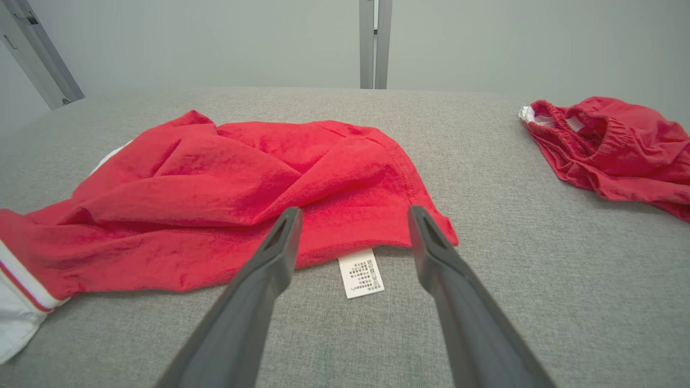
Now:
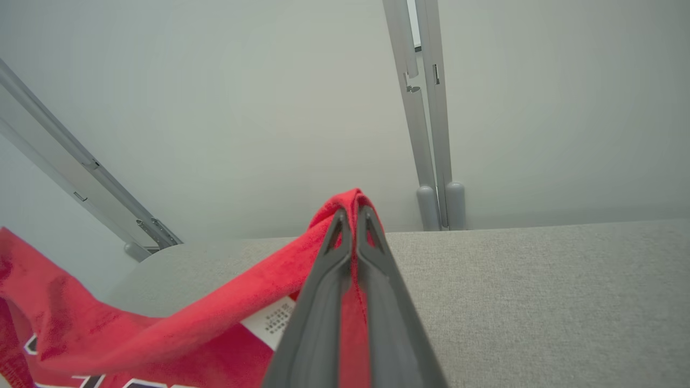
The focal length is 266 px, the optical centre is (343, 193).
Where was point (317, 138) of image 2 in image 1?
[284, 25]
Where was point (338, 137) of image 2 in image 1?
[304, 26]
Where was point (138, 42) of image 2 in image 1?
out of view
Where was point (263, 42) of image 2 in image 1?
out of view
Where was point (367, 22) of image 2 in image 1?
out of view
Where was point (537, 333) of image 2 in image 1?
[431, 101]
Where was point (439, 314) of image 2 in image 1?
[371, 97]
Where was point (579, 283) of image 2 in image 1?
[460, 92]
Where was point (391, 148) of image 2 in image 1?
[346, 45]
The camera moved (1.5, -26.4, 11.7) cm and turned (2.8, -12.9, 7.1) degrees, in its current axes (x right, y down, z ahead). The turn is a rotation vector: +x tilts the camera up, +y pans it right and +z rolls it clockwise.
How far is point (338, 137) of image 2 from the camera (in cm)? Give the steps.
In image 1: (304, 26)
Lens distortion: small
Corrected for the turn = (304, 26) rotated by (-2.8, 12.9, -7.1) degrees = (346, 48)
Shift in y = 48 - 137 = -89 px
Pixels from centre = 48 - 193 = -145 px
Depth = (focal length * move down - pixels from centre * move ahead) / shift = (266 * (-26.4) - (-145) * 11.7) / (-89) = (-7022.4 - (-1696.5)) / (-89) = -5325.9 / (-89) = 59.8 cm
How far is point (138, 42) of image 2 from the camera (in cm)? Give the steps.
In image 1: out of view, so can't triangulate
Depth by eye: about 55.1 cm
